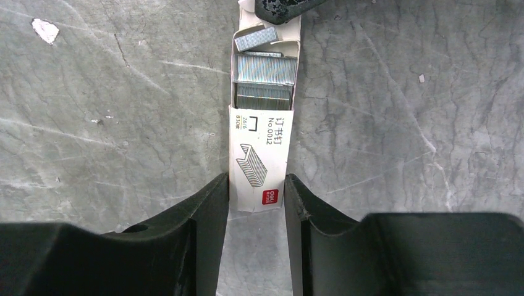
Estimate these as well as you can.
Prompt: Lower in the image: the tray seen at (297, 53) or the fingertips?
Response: The fingertips are lower in the image.

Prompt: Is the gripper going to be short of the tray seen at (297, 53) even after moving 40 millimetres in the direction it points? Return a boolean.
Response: false

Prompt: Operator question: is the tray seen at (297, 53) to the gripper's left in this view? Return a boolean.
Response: false

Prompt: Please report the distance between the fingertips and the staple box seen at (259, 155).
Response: Close to 23 millimetres.

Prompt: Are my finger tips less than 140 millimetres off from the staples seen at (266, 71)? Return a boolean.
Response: true

